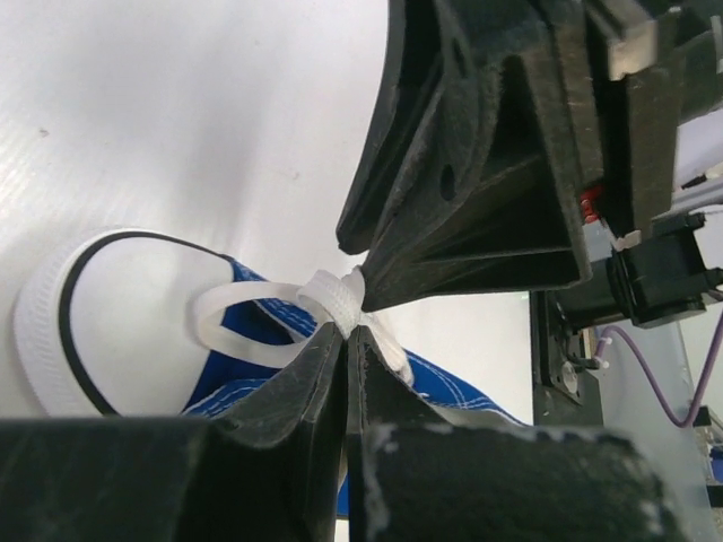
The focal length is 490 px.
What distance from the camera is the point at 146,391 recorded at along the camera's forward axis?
0.149 meters

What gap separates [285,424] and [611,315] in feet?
1.446

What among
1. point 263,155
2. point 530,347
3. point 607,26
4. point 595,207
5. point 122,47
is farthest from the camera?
point 530,347

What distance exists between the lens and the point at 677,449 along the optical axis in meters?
0.674

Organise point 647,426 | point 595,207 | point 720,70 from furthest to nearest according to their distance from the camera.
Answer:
point 647,426 > point 595,207 > point 720,70

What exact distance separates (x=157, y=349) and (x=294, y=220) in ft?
0.430

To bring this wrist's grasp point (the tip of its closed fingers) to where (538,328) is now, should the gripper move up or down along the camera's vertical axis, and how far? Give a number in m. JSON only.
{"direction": "down", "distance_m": 0.034}

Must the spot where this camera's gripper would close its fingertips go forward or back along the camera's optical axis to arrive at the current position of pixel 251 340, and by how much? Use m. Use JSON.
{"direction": "forward", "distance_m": 0.023}

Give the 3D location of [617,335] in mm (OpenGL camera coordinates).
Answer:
(331, -84, -625)

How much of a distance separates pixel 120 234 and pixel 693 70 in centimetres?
16.2

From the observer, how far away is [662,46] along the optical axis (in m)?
0.078

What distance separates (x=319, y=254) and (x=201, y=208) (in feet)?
0.235

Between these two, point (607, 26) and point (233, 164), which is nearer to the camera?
point (607, 26)

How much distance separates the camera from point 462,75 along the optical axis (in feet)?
0.306

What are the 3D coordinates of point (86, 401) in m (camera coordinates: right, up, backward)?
(-0.080, -0.038, -0.141)

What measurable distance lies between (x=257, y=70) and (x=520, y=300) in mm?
297

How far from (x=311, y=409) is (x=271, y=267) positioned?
0.561ft

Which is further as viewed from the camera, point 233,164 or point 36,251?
point 233,164

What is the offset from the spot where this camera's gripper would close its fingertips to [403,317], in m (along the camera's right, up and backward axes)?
(0.030, -0.012, -0.163)

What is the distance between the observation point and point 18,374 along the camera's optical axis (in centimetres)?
15.8

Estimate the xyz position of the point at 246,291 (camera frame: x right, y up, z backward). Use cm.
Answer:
(-3.9, -0.7, -16.7)

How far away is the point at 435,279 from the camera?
16.0 centimetres

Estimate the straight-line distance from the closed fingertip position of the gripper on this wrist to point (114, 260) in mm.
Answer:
77

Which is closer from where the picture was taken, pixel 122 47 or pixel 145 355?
pixel 145 355

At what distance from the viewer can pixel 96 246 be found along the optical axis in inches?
6.03

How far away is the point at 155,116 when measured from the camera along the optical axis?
8.87 inches

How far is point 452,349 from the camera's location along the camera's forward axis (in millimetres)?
342
